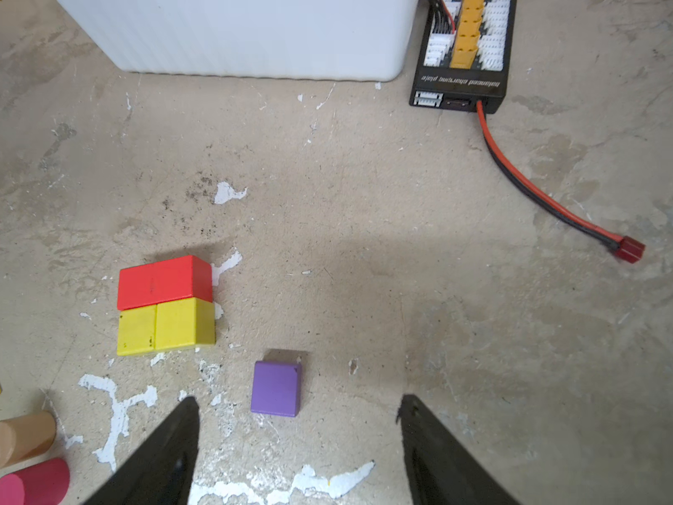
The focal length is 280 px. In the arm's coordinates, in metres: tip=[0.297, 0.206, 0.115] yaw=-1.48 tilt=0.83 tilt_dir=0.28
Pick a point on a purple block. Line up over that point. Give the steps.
Purple block: at (274, 388)
Spot straight below the gripper: (327, 386)
Offset right in the picture ≈ -0.032 m
Offset up in the picture ≈ 0.000 m
Picture right, in the arm's axes = (cos(yaw), sin(yaw)) = (cos(-1.48), sin(-1.48)) = (0.091, -0.996)
Picture up, in the arm's axes = (-sin(yaw), cos(yaw)) = (0.996, 0.091)
Move = offset right × picture right + offset up × picture up = -0.032 × (0.091, -0.996) + 0.000 × (0.996, 0.091) = (-0.003, 0.032) m
Goal = tip + move = (0.297, 0.206) + (-0.003, 0.032) = (0.294, 0.238) m
Distance to move = √((-0.003)² + 0.032²) = 0.032 m
Lined up to begin with (within 0.02 m)? 0.032 ≥ 0.02, so no
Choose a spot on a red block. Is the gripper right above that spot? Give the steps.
Red block: at (163, 282)
Spot straight below the gripper: (327, 386)
Offset right in the picture ≈ -0.112 m
Offset up in the picture ≈ 0.066 m
Picture right, in the arm's axes = (cos(yaw), sin(yaw)) = (cos(-1.48), sin(-1.48)) = (0.091, -0.996)
Picture up, in the arm's axes = (-sin(yaw), cos(yaw)) = (0.996, 0.091)
Move = offset right × picture right + offset up × picture up = -0.112 × (0.091, -0.996) + 0.066 × (0.996, 0.091) = (0.056, 0.118) m
Goal = tip + move = (0.297, 0.206) + (0.056, 0.118) = (0.353, 0.324) m
Distance to move = √(0.056² + 0.118²) = 0.131 m
Lined up (within 0.02 m)? 0.131 ≥ 0.02, so no
